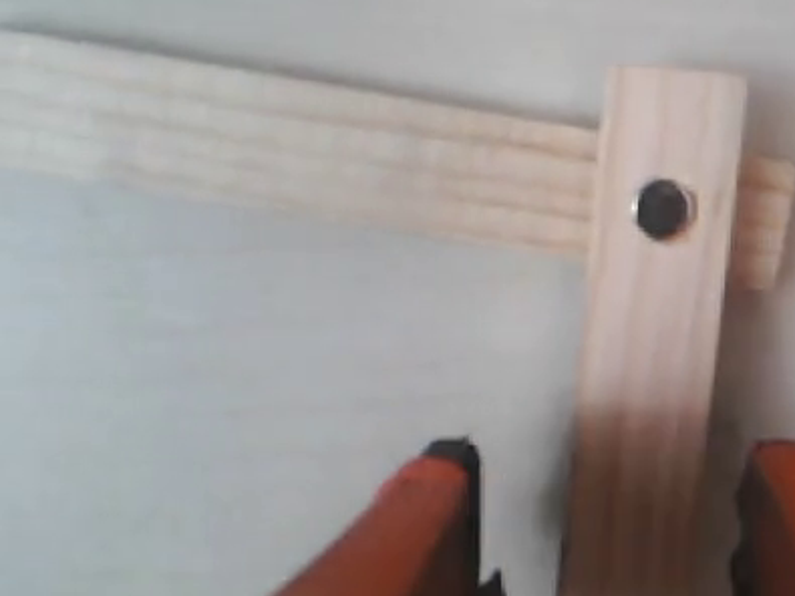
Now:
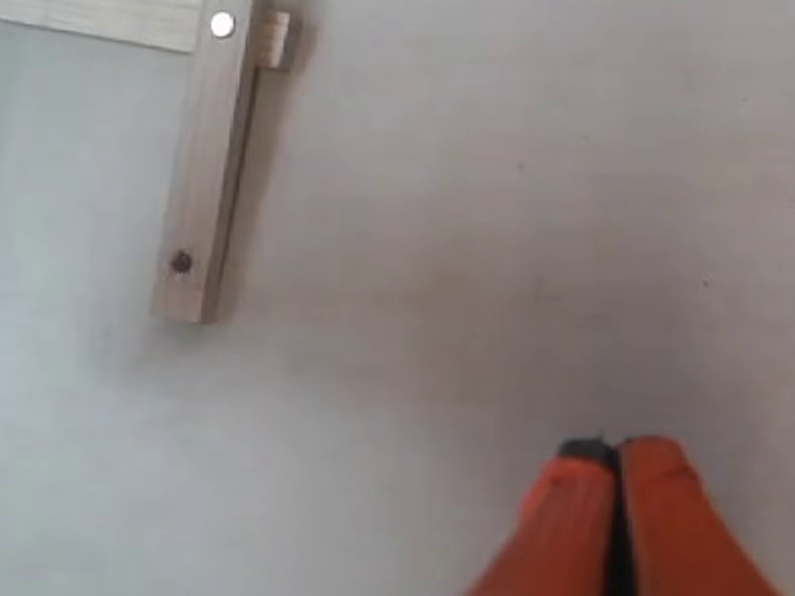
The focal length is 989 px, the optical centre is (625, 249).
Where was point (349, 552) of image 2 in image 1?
out of view
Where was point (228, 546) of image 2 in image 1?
out of view
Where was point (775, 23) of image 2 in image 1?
out of view
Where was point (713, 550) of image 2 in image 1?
on the gripper
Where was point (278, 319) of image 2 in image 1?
out of view
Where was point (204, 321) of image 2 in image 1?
out of view
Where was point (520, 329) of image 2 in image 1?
out of view
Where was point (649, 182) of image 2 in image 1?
out of view
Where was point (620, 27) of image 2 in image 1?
out of view
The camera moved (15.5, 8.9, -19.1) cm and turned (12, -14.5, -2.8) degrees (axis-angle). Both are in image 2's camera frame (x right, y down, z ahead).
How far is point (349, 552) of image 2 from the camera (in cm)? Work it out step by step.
Same point in image 1: out of view, so can't triangulate
Depth ~ 28.9 cm
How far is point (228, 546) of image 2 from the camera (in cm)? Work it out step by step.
Same point in image 1: out of view, so can't triangulate
Depth ~ 29.6 cm
